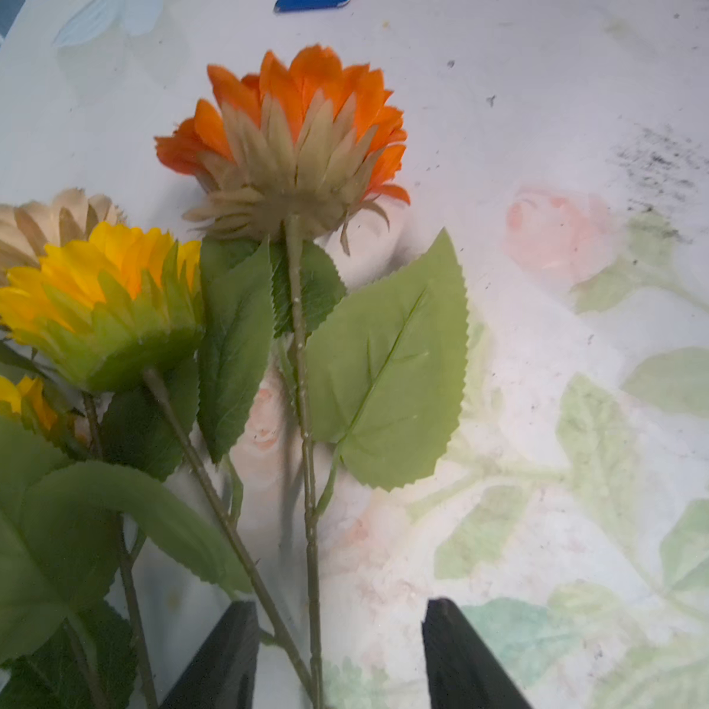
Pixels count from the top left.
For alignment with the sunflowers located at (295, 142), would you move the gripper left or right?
left
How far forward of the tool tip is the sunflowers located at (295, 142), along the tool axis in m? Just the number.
0.075
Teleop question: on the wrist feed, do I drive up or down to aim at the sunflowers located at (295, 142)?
up
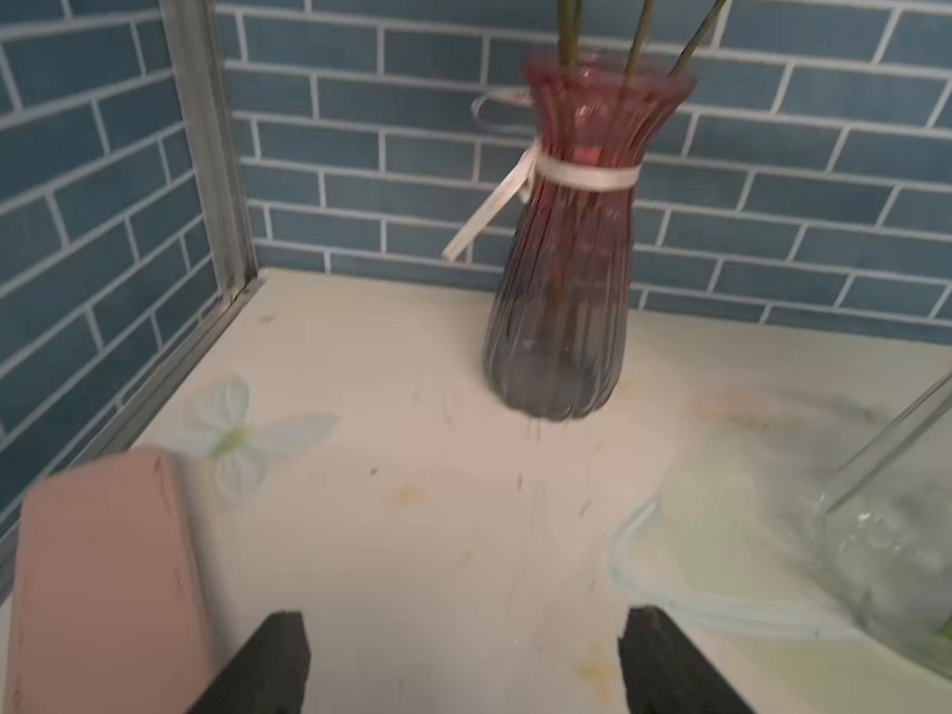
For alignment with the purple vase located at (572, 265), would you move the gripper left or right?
right
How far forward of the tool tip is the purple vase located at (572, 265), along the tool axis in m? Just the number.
0.243
